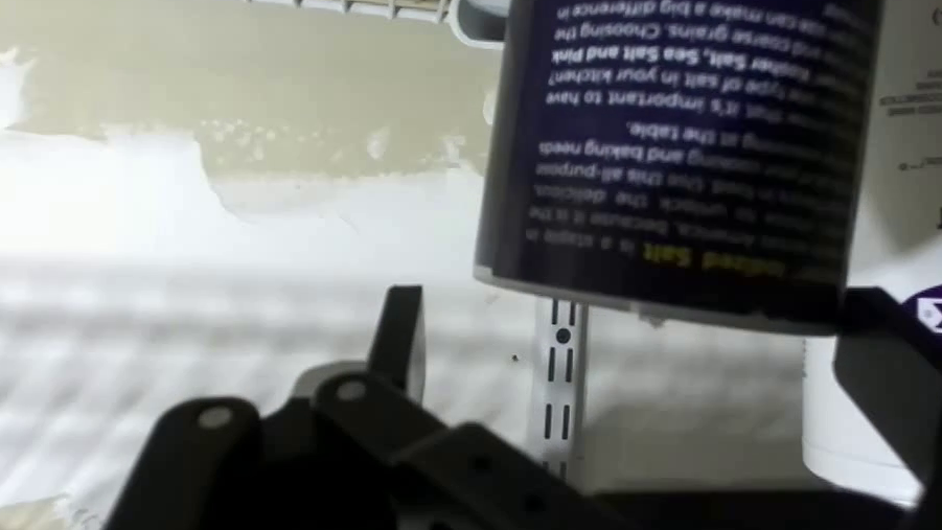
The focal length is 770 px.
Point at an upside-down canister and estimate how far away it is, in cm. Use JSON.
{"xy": [692, 86], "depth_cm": 13.3}
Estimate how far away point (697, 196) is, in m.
0.132
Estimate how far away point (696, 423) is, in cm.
46.0
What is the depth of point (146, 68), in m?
0.423
